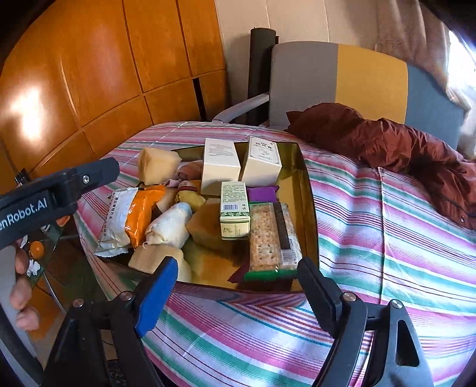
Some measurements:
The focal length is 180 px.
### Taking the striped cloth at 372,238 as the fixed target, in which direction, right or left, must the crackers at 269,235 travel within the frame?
right

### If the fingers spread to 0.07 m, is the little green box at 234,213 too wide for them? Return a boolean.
false

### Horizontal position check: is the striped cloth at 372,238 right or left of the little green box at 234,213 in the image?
right

